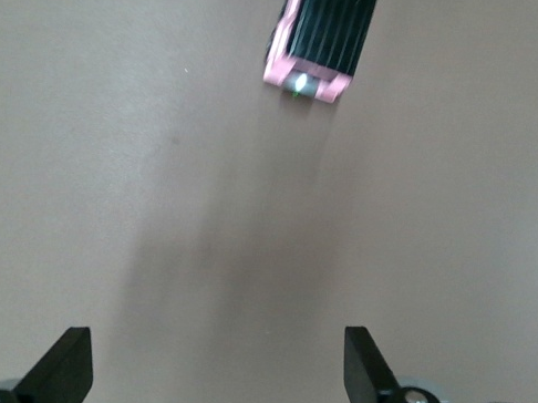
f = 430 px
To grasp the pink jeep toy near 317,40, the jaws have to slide right.
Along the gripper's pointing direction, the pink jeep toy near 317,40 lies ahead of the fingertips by 8.9 cm.
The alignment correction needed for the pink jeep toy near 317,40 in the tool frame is 5.0 cm to the right and 12.9 cm up.
